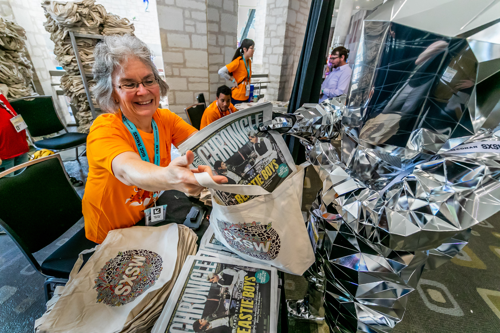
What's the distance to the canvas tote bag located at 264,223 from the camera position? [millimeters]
656 millimeters
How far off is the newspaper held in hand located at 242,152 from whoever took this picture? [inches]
25.6 inches
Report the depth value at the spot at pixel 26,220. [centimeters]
90.5 centimeters
